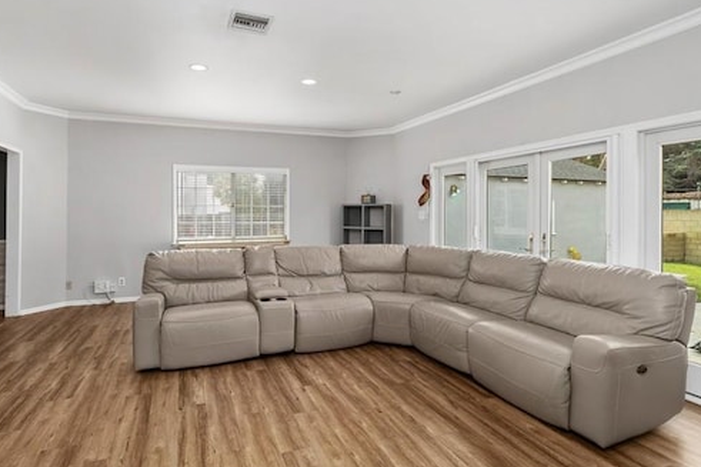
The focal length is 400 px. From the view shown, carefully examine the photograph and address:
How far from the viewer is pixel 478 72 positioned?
394 centimetres

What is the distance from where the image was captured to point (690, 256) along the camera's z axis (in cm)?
312

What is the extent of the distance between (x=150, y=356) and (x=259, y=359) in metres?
0.92

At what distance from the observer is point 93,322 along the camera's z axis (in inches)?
180

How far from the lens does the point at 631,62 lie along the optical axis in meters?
3.28

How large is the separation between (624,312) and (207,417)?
111 inches

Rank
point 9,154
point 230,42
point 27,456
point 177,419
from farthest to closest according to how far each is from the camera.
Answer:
point 9,154, point 230,42, point 177,419, point 27,456

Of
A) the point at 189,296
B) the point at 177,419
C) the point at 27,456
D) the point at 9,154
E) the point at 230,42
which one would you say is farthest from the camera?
the point at 9,154

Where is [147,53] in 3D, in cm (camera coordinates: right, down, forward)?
(-175, -155, 325)

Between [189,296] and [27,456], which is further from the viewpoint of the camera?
[189,296]

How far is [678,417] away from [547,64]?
294 centimetres

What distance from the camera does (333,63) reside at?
3612 millimetres

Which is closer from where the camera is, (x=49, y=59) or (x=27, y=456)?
(x=27, y=456)

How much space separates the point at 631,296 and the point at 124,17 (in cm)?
391

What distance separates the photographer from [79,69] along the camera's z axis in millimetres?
3560

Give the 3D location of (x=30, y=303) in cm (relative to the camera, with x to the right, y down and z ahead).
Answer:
(-410, 89, 486)

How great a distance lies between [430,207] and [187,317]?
357 centimetres

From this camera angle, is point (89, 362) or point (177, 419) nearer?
point (177, 419)

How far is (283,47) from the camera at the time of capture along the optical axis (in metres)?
3.21

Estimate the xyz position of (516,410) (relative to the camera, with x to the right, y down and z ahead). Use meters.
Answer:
(1.10, 1.18, 2.84)

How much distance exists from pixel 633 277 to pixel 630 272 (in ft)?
0.26

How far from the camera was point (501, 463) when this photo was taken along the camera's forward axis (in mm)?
2233

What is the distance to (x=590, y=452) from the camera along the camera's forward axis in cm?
239
